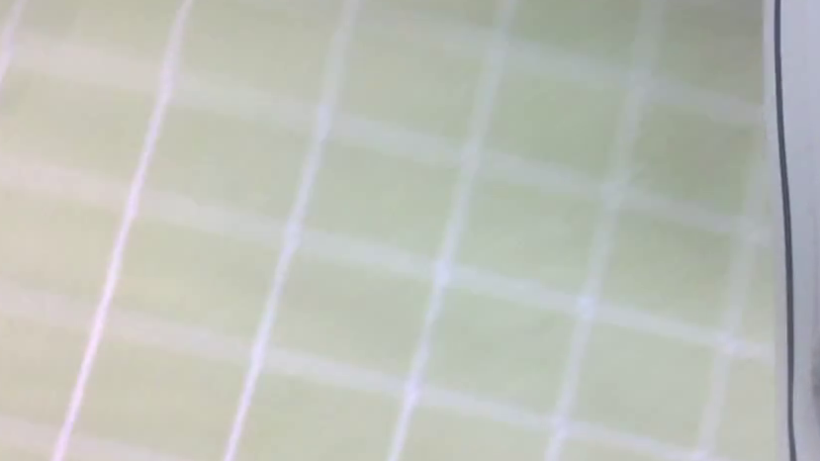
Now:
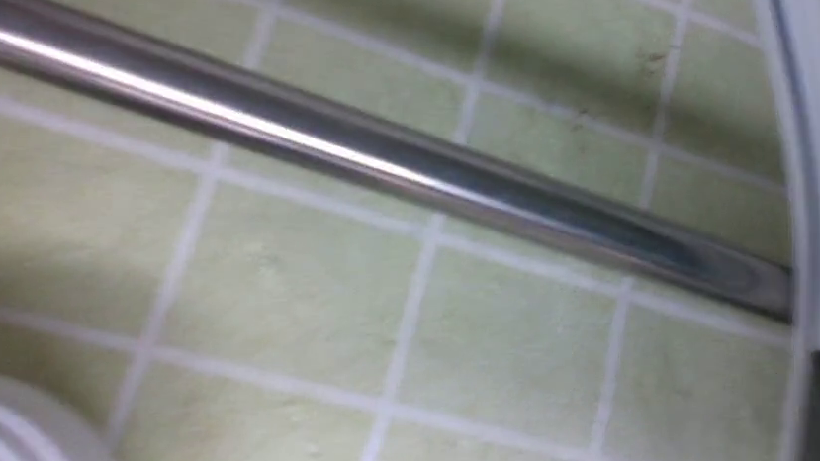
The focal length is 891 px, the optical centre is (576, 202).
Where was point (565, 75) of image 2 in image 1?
out of view
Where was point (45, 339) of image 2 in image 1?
out of view
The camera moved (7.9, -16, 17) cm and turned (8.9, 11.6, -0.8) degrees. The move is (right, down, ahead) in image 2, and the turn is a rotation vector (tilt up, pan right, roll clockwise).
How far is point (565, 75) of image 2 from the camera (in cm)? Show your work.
Match in image 1: out of view, so can't triangulate
Depth ≈ 22.6 cm
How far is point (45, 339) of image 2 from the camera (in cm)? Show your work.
Match in image 1: out of view, so can't triangulate
Depth ≈ 17.7 cm
